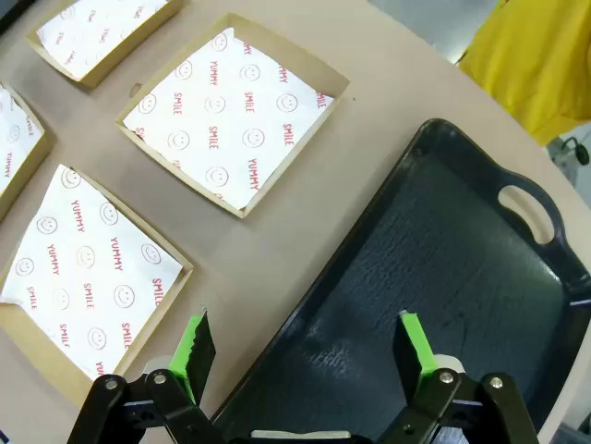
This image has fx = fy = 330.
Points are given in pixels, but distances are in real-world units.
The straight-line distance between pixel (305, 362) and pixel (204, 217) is 13 cm.
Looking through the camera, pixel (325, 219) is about 26 cm away.
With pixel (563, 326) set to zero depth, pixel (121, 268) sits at -4 cm.
